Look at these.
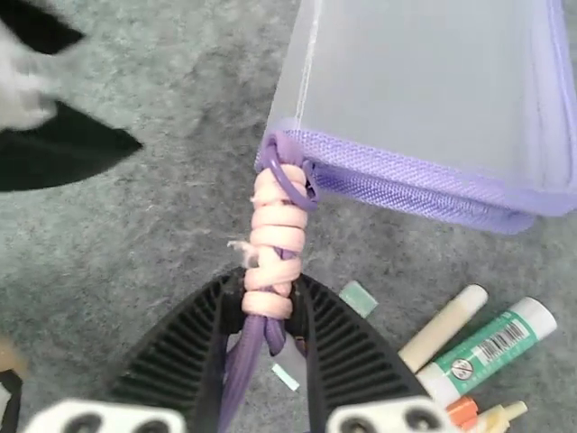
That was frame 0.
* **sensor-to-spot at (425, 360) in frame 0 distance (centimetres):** 20.6
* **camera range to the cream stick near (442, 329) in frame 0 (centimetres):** 20.6
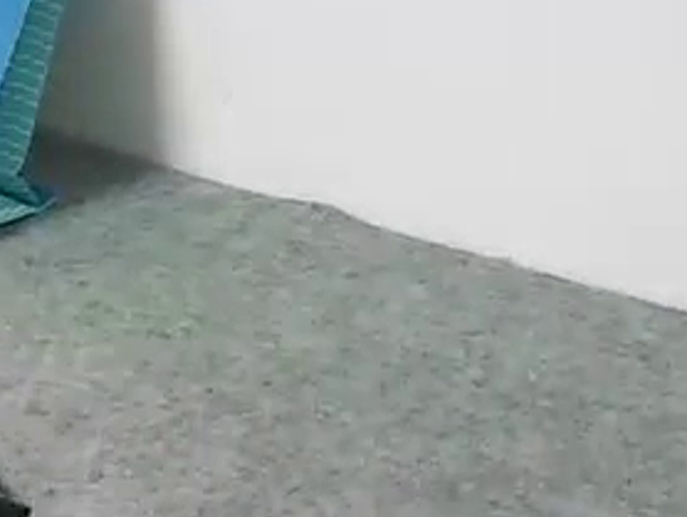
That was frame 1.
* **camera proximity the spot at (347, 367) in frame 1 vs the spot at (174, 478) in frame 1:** spot at (174, 478) in frame 1
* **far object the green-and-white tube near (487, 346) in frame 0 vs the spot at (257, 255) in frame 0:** green-and-white tube near (487, 346) in frame 0
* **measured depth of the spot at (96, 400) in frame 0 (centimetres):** 7.7
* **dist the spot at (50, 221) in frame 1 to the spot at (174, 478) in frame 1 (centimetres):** 22.6
